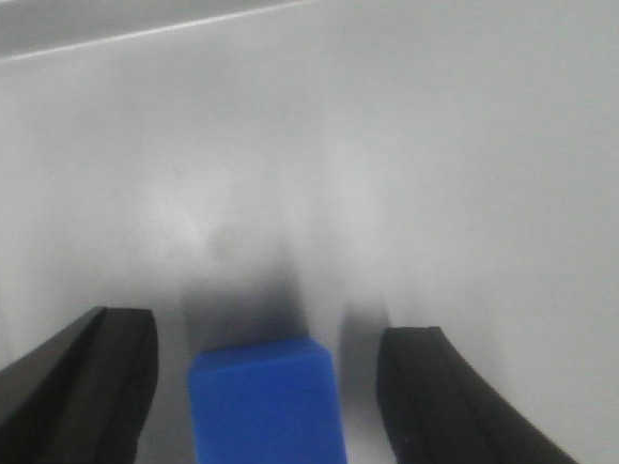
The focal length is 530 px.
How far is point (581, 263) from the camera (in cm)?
15.4
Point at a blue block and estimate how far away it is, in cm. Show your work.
Location: (271, 451)
Opposite edges: (195, 438), (340, 418)
Size in pixels = √((340 − 195)² + (438 − 418)²) = 146 px
Actual size ≈ 3.4 cm
Distance = focal length × actual size ÷ size in pixels = 530 × 3.4 ÷ 146 = 12.3 cm
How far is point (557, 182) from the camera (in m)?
0.155
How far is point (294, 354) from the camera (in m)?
0.127
